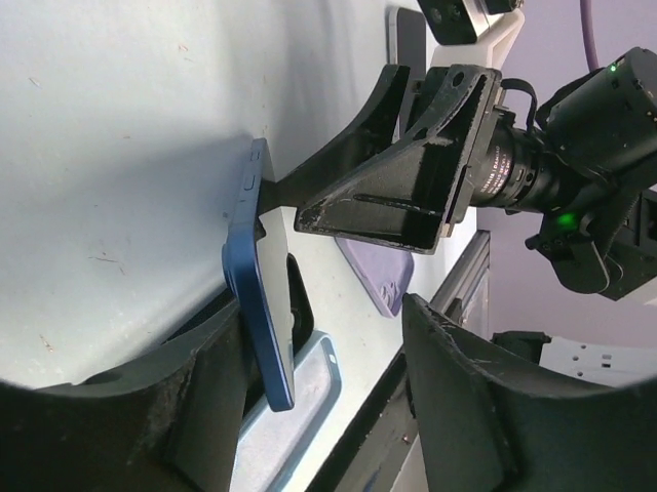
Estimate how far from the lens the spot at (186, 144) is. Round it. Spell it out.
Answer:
Twenty centimetres
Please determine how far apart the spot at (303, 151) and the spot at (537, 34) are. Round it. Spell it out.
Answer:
Fifty-one centimetres
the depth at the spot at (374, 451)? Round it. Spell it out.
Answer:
Forty-four centimetres
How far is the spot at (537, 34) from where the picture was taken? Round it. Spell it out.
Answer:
Fifty-nine centimetres
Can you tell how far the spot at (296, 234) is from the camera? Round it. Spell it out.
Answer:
Twenty-eight centimetres
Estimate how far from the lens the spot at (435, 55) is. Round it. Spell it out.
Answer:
Twenty-six centimetres
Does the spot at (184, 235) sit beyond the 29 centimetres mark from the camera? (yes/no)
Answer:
No
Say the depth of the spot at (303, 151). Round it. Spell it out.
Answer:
Twenty-eight centimetres
